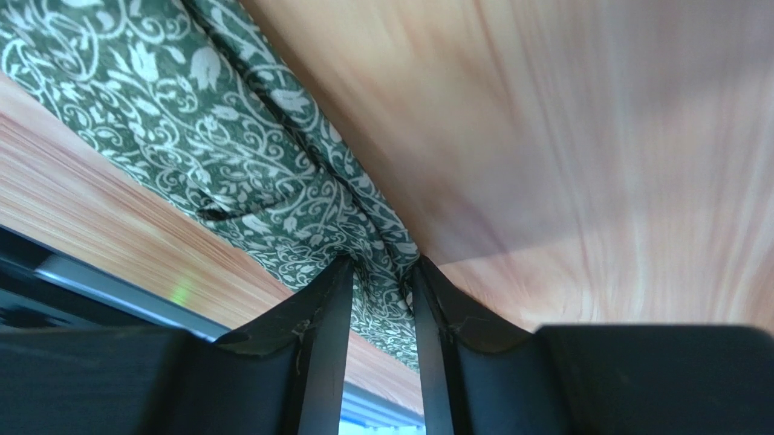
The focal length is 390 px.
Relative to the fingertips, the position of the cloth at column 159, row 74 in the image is higher.
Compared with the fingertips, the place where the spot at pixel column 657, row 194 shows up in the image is higher.
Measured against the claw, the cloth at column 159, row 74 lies left.
